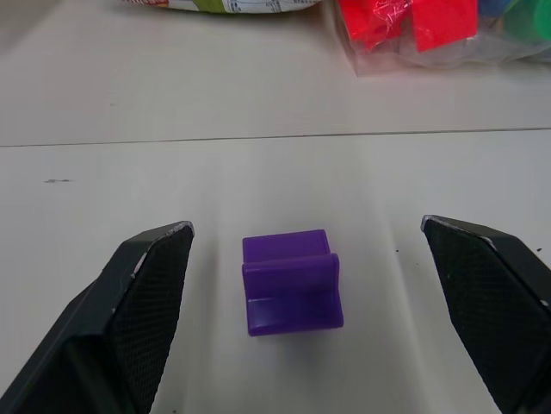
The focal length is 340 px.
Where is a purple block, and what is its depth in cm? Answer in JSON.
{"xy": [289, 269], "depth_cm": 11.0}
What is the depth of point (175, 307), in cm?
8.8
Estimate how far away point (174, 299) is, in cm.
8.7
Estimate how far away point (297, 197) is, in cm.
15.6
